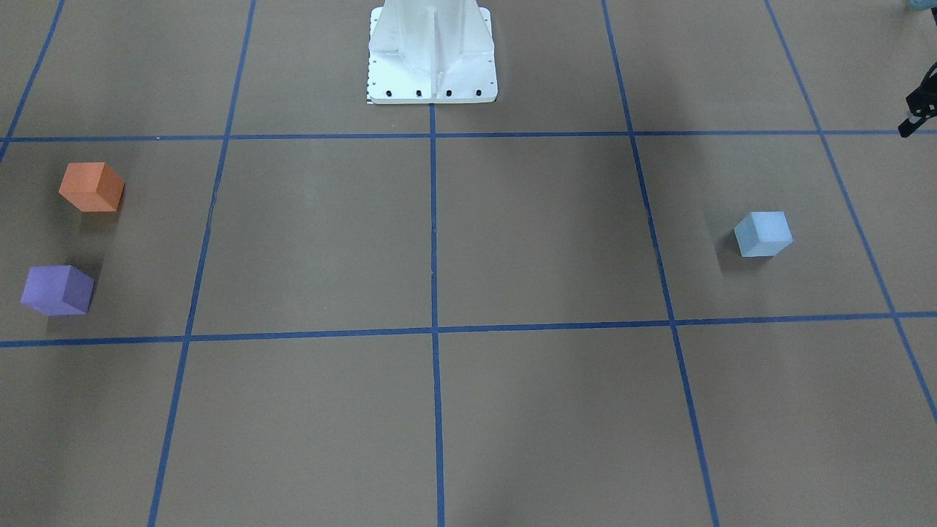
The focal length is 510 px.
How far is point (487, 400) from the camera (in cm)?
78.6
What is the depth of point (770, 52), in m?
1.14
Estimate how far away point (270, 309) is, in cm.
83.6
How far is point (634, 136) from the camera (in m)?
1.02
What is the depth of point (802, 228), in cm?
94.5
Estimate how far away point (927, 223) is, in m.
0.97
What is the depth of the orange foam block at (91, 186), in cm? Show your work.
Edge pixels: (91, 162), (91, 211)
Real size: about 8.5 cm
Size in the image = 211 - 162 = 49 px
Distance = focal length * real size / size in the image = 510 * 8.5 / 49 = 88.5 cm
